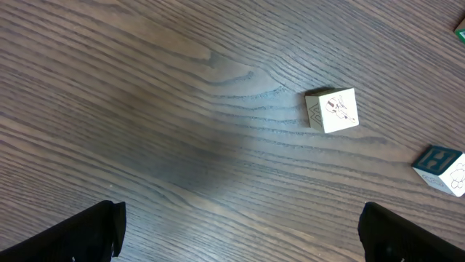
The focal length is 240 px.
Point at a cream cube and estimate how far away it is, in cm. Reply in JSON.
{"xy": [333, 110], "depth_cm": 18.9}
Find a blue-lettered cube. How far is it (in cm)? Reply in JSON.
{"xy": [439, 168], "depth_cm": 21.3}
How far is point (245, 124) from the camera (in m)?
0.21
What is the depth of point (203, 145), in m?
0.21
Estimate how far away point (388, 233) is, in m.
0.07
